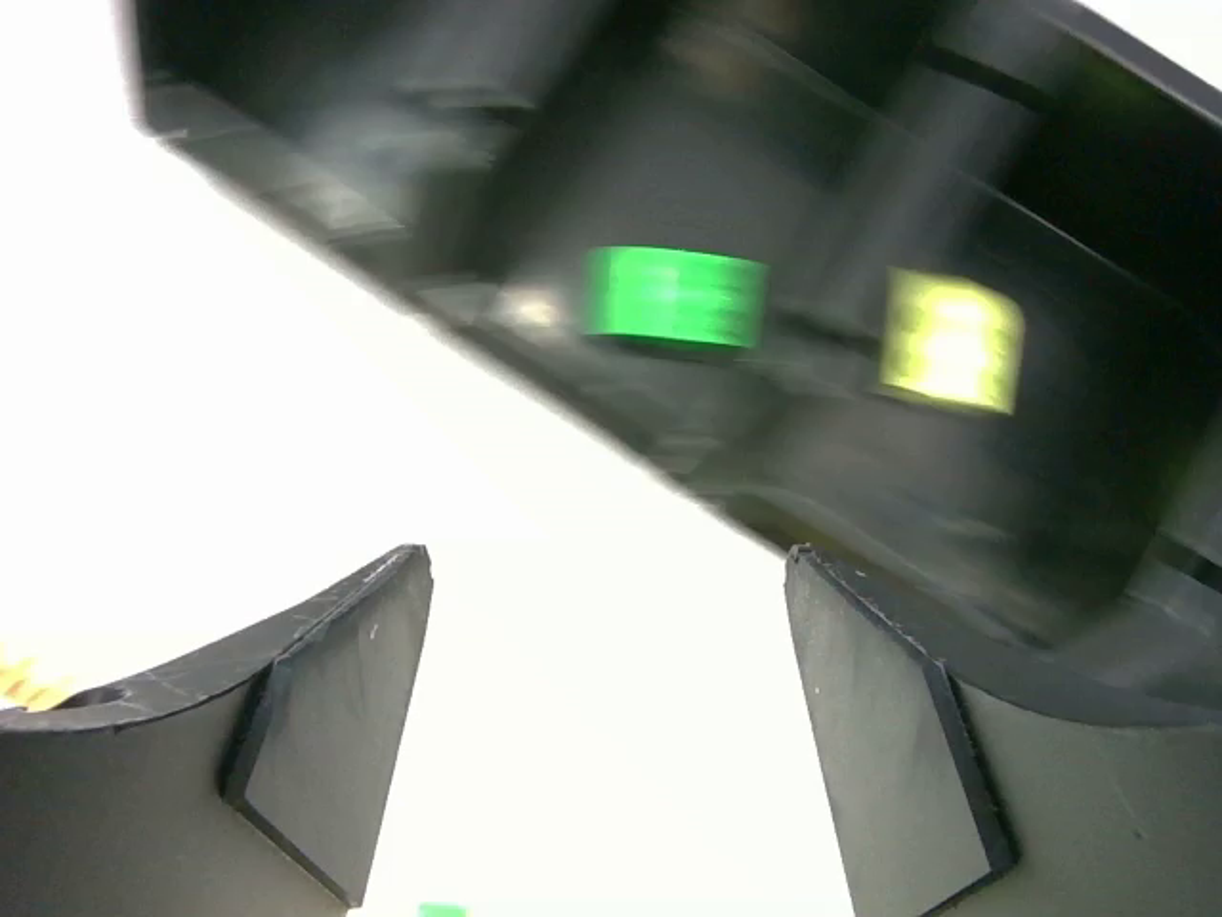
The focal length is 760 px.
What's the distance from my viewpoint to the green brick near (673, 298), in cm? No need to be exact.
Approximately 27 centimetres.

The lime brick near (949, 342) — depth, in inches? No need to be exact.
Approximately 11 inches.

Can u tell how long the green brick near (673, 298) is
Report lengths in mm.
Approximately 66 millimetres.

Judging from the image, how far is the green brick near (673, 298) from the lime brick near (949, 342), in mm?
Approximately 103 millimetres.

